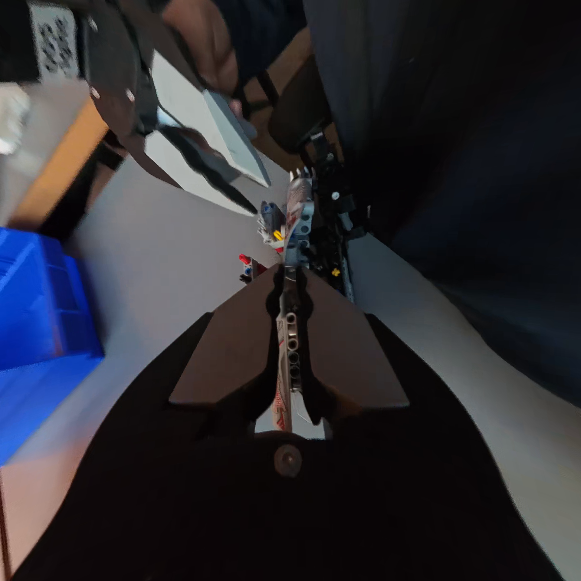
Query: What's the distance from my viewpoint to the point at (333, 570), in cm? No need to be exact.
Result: 4 centimeters or so.
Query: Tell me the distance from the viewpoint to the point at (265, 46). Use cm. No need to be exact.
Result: Close to 22 centimeters.
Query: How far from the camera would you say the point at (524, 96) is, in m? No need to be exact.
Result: Around 0.08 meters.
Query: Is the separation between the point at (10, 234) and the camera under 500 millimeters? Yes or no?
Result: yes
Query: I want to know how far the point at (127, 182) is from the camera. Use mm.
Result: That's 360 millimeters.
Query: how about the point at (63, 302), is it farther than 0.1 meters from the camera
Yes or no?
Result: yes
